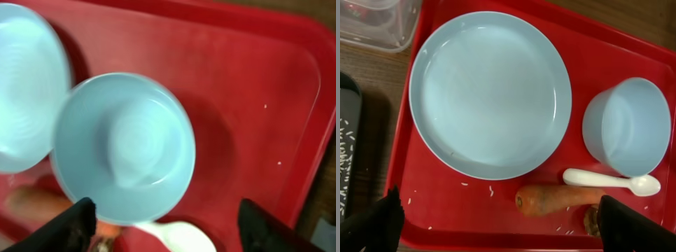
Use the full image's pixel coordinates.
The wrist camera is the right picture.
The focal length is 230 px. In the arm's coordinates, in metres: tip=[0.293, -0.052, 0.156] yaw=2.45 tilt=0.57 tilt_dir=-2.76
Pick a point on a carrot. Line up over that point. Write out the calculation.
Carrot: pixel (557, 198)
Going straight down, the gripper lands at: (456, 163)
Gap right in the image ≈ 0.113 m
Gap up in the image ≈ -0.040 m
Image right, in the arm's axes = (cos(yaw), sin(yaw)) = (cos(2.45), sin(2.45)) = (-0.770, 0.638)
Image up, in the arm's axes = (-sin(yaw), cos(yaw)) = (-0.638, -0.770)
Move = gap right * image right + gap up * image up = 0.113 * (-0.770, 0.638) + (-0.040) * (-0.638, -0.770) = (-0.061, 0.103) m
New position = tip + move = (0.293, -0.052) + (-0.061, 0.103) = (0.232, 0.051) m
Distance to move = sqrt((-0.061)^2 + 0.103^2) = 0.120 m
Lined up to begin with (within 0.02 m)? 0.120 >= 0.02, so no
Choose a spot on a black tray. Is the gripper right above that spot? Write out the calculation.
Black tray: pixel (346, 98)
Going straight down, the gripper lands at: (456, 163)
Gap right in the image ≈ -0.108 m
Gap up in the image ≈ 0.066 m
Image right, in the arm's axes = (cos(yaw), sin(yaw)) = (cos(2.45), sin(2.45)) = (-0.770, 0.638)
Image up, in the arm's axes = (-sin(yaw), cos(yaw)) = (-0.638, -0.770)
Move = gap right * image right + gap up * image up = -0.108 * (-0.770, 0.638) + 0.066 * (-0.638, -0.770) = (0.041, -0.120) m
New position = tip + move = (0.293, -0.052) + (0.041, -0.120) = (0.334, -0.172) m
Distance to move = sqrt(0.041^2 + (-0.120)^2) = 0.127 m
Lined up (within 0.02 m)? 0.127 >= 0.02, so no
